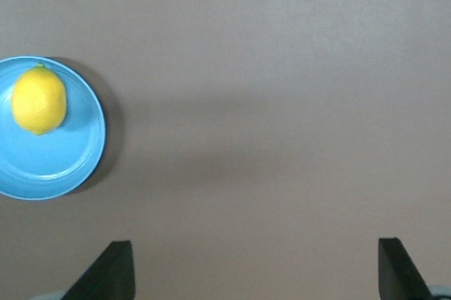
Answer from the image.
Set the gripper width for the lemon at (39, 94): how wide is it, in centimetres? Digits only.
7.2
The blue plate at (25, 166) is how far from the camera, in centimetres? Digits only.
57.7
